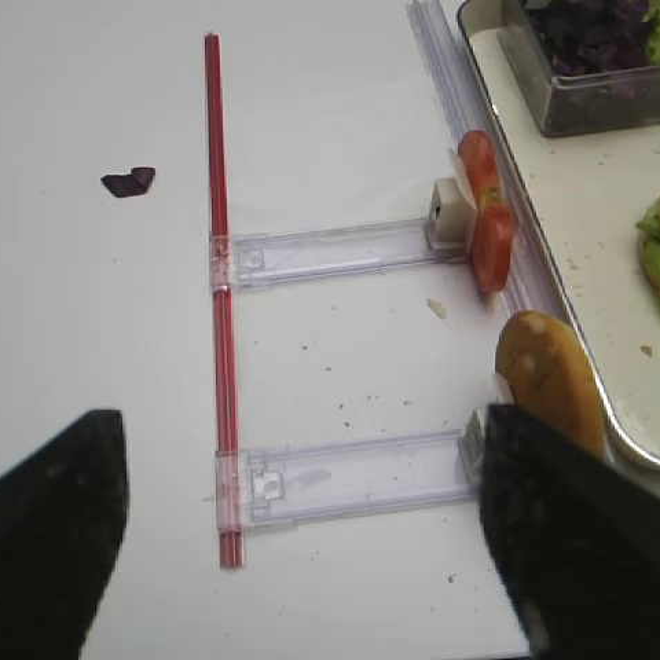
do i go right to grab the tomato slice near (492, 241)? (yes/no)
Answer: yes
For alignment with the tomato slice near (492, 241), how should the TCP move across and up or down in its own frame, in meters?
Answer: right: 0.100 m, down: 0.029 m
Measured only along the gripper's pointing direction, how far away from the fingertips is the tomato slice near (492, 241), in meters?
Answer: 0.229 m
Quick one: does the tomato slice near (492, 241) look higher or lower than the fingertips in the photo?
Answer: higher
